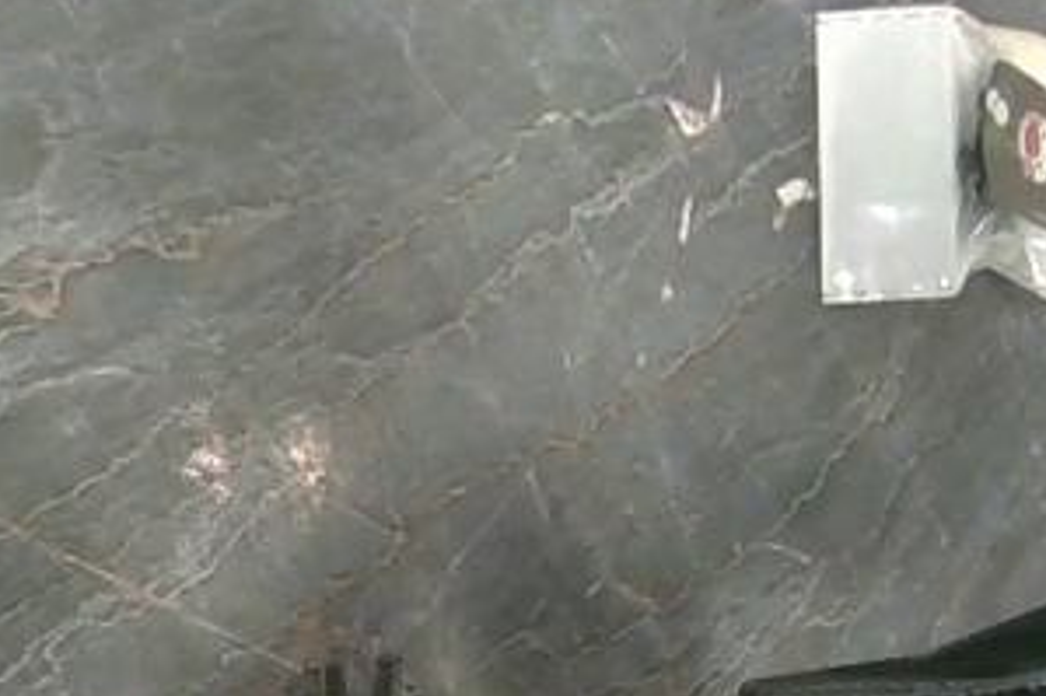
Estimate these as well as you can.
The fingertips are eight centimetres off the table.
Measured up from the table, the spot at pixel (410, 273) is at zero centimetres.
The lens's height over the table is twenty-one centimetres.
